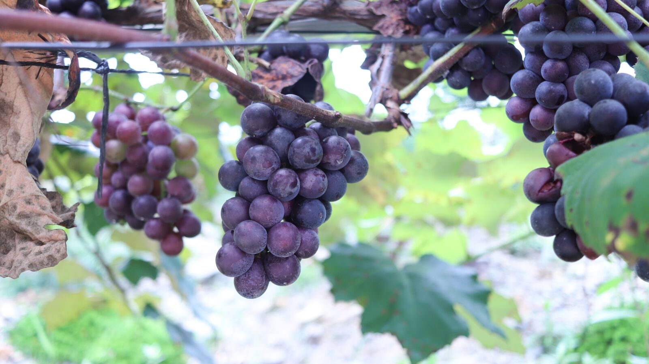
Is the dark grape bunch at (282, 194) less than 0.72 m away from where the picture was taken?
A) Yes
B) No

A)

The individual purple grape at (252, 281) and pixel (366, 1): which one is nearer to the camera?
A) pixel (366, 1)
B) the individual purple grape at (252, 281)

B)

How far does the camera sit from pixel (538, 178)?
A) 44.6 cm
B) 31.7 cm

B)

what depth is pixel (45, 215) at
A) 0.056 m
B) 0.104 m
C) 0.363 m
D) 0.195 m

C)

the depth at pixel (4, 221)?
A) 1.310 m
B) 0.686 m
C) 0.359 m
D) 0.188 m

C)

